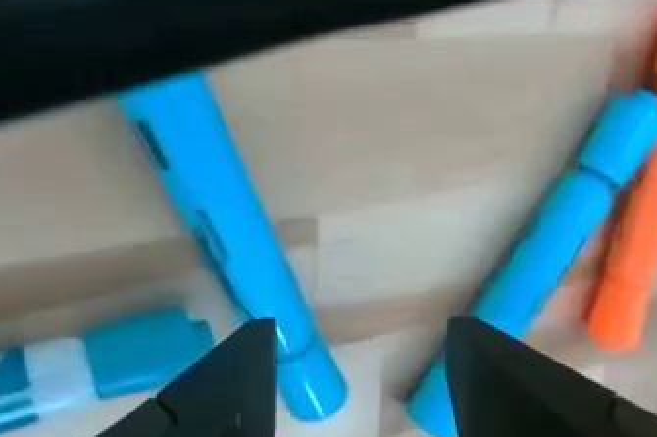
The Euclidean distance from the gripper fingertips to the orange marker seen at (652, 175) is 14 cm.
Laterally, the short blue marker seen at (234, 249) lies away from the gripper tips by 3 cm to the left.
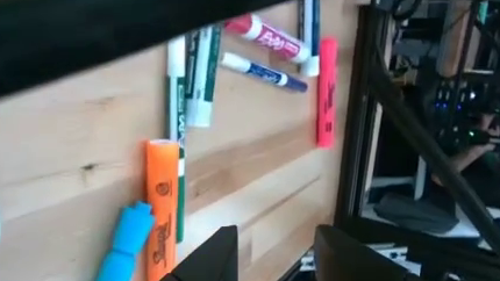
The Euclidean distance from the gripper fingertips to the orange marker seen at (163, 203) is 13 cm.
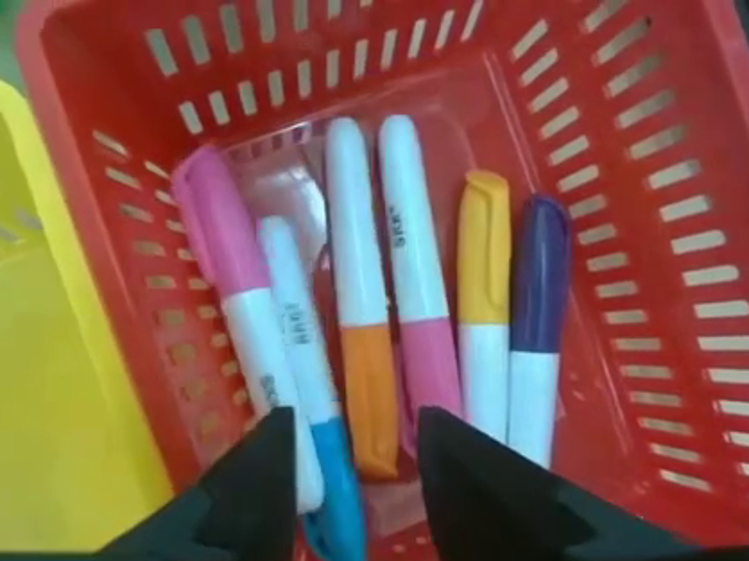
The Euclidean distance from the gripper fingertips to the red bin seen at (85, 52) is 8 cm.
